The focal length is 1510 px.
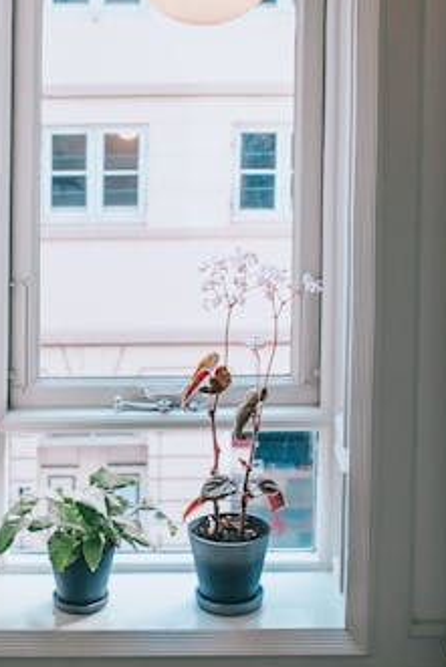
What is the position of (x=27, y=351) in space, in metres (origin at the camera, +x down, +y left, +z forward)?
(0.04, 0.45, 3.42)

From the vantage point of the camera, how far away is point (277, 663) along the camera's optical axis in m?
3.18

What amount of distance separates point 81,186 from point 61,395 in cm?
48

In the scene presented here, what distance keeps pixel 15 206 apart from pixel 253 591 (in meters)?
1.01

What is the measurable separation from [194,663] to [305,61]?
1.35 metres

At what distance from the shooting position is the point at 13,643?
3.15 metres

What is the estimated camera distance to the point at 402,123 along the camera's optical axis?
3.13 metres

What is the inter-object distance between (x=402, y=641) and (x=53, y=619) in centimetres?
75

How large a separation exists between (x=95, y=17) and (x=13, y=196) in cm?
44

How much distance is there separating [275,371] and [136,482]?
0.42m

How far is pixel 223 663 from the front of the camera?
3.18 m

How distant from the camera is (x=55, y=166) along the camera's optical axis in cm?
342

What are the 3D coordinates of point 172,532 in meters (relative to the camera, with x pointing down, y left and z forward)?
(0.46, 0.12, 3.44)

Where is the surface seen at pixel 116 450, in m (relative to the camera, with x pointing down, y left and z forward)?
(0.27, 0.25, 3.49)

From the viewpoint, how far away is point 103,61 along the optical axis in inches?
133

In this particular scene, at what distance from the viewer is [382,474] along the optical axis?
3.18m

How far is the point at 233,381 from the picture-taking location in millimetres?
3475

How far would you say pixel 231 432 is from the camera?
3.48 m
